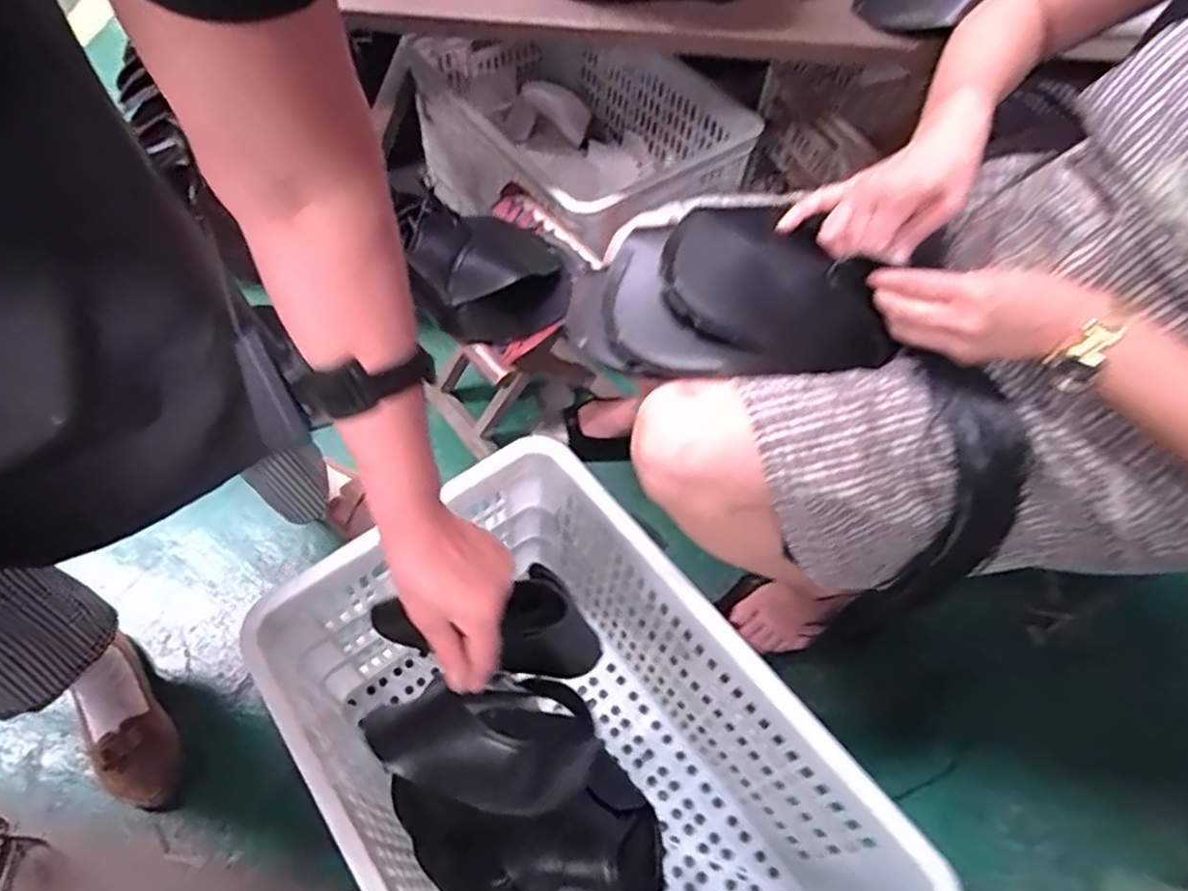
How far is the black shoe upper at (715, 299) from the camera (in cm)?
56.9
